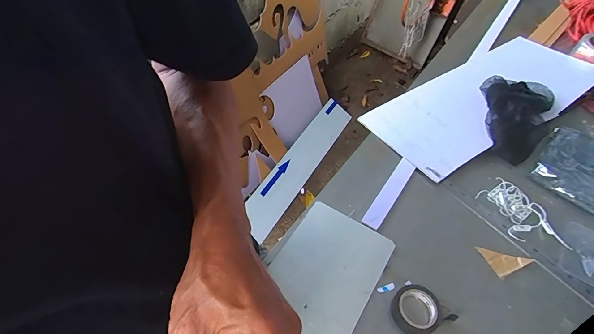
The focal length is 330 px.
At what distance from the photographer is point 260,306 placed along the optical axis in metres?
0.205

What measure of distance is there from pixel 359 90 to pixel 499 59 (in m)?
1.086

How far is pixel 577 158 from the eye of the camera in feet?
1.960

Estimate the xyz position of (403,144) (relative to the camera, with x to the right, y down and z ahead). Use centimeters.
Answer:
(20.0, -4.2, 61.9)

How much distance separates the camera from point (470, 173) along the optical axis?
0.582 m

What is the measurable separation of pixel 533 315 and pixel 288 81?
1354 mm

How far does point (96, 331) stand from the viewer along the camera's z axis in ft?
0.685

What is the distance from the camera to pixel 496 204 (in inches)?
21.38

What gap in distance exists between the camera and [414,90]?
0.720 meters

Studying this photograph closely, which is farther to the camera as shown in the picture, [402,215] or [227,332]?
[402,215]

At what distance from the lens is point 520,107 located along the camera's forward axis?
61.7 cm

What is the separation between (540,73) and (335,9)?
1.107 meters

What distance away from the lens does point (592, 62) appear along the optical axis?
0.781m

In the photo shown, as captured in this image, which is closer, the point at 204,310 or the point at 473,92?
the point at 204,310

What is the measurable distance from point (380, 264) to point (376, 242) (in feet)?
0.115

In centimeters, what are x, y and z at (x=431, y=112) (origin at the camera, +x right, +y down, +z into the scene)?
(27.6, -11.2, 67.7)

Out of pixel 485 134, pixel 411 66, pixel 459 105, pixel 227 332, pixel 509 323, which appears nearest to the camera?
pixel 227 332

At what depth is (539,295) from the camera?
458 mm

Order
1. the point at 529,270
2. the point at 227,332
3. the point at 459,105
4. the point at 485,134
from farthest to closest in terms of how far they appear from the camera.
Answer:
1. the point at 459,105
2. the point at 485,134
3. the point at 529,270
4. the point at 227,332

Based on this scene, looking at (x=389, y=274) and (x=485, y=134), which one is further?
(x=485, y=134)

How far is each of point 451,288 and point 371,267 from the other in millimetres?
112

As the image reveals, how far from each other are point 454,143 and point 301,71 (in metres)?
1.089

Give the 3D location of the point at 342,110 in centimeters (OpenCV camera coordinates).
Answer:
(23.8, -29.8, 174.2)
